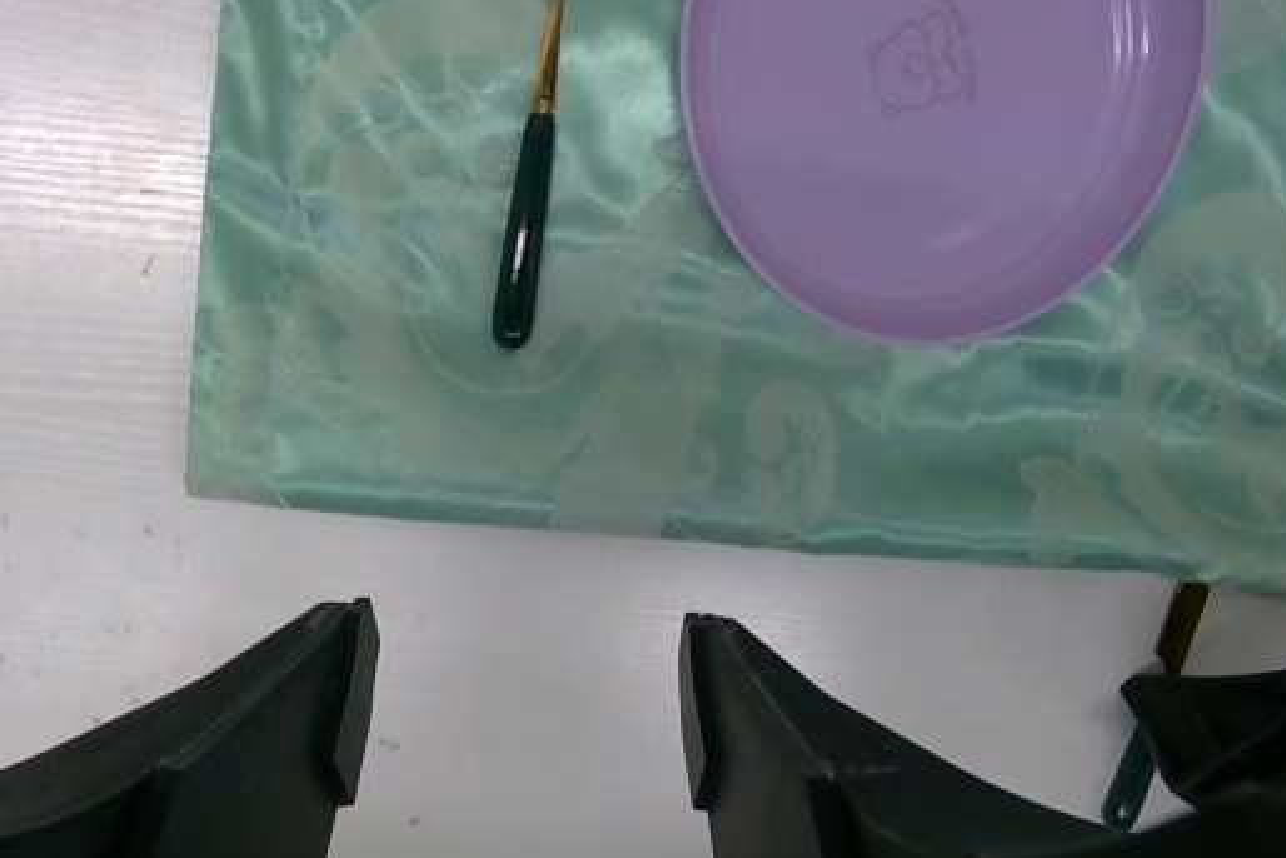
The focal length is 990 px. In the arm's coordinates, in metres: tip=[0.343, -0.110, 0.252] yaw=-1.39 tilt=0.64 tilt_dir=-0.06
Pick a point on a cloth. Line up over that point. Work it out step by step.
Cloth: at (1164, 426)
Where the gripper would land: (443, 404)
Error right in the image ~ 0.305 m
Error up in the image ~ -0.013 m
Image right, in the arm's axes = (cos(yaw), sin(yaw)) = (cos(-1.39), sin(-1.39)) = (0.180, -0.984)
Image up, in the arm's axes = (-sin(yaw), cos(yaw)) = (0.984, 0.180)
Move = error right * image right + error up * image up = 0.305 * (0.180, -0.984) + (-0.013) * (0.984, 0.180) = (0.042, -0.302) m
New position = tip + move = (0.343, -0.110) + (0.042, -0.302) = (0.385, -0.412) m
Length of the move = sqrt(0.042**2 + (-0.302)**2) = 0.305 m
Lined up before moving (within 0.02 m)? 0.305 >= 0.02, so no
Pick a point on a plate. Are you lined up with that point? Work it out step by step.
Plate: at (941, 106)
Where the gripper would land: (443, 404)
Error right in the image ~ 0.188 m
Error up in the image ~ 0.110 m
Image right, in the arm's axes = (cos(yaw), sin(yaw)) = (cos(-1.39), sin(-1.39)) = (0.180, -0.984)
Image up, in the arm's axes = (-sin(yaw), cos(yaw)) = (0.984, 0.180)
Move = error right * image right + error up * image up = 0.188 * (0.180, -0.984) + 0.110 * (0.984, 0.180) = (0.142, -0.165) m
New position = tip + move = (0.343, -0.110) + (0.142, -0.165) = (0.485, -0.275) m
Length of the move = sqrt(0.142**2 + (-0.165)**2) = 0.218 m
Lined up (within 0.02 m)? 0.218 >= 0.02, so no
